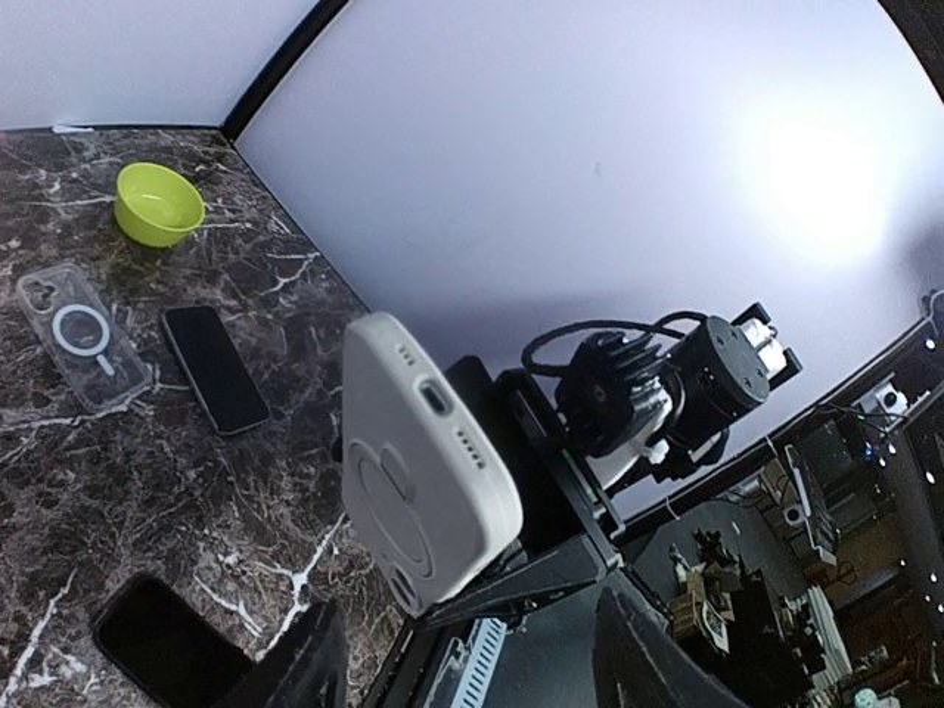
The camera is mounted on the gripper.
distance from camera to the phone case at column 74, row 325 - 36.3 cm
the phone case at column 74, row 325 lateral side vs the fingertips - left
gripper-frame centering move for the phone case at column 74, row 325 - 35.0 cm to the left, 3.5 cm down
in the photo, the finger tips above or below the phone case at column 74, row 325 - below
